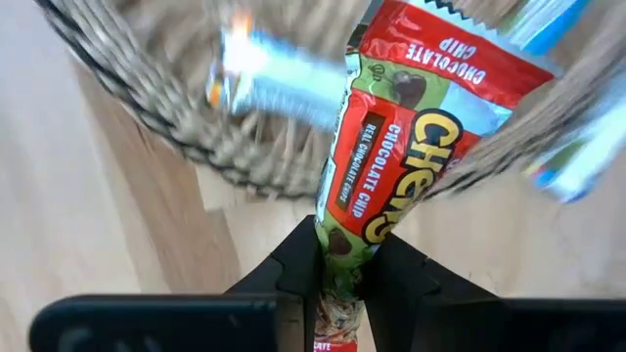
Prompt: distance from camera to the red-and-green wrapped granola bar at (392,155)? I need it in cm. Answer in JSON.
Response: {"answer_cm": 6.9}

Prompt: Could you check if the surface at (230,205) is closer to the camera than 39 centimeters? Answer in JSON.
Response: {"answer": true}

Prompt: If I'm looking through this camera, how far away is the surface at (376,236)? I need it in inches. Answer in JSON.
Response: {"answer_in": 3.1}

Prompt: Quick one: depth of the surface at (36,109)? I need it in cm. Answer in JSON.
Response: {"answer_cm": 15.1}

